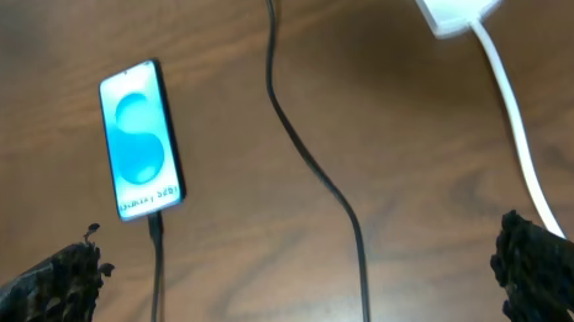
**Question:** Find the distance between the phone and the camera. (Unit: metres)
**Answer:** 0.415 m

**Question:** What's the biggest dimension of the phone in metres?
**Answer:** 0.154 m

